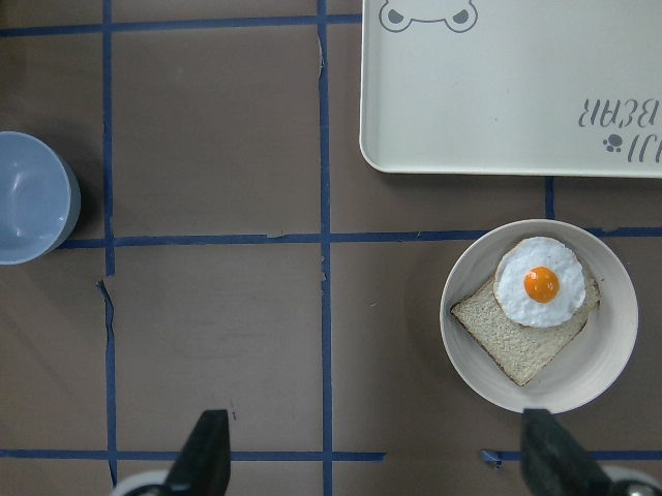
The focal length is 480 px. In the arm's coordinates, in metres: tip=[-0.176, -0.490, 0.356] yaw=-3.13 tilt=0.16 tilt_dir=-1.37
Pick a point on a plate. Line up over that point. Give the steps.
Plate: pixel (592, 362)
Going straight down, the gripper lands at: (359, 317)
Offset right in the picture ≈ 0.242 m
Offset up in the picture ≈ -0.050 m
Picture right, in the arm's axes = (cos(yaw), sin(yaw)) = (cos(-3.13), sin(-3.13)) = (-1.000, -0.012)
Picture up, in the arm's axes = (-sin(yaw), cos(yaw)) = (0.012, -1.000)
Move = offset right × picture right + offset up × picture up = 0.242 × (-1.000, -0.012) + (-0.050) × (0.012, -1.000) = (-0.243, 0.047) m
Target = tip + move = (-0.176, -0.490) + (-0.243, 0.047) = (-0.419, -0.443) m
Distance to move = √((-0.243)² + 0.047²) = 0.248 m
Lined up before moving (within 0.02 m)? 0.248 ≥ 0.02, so no
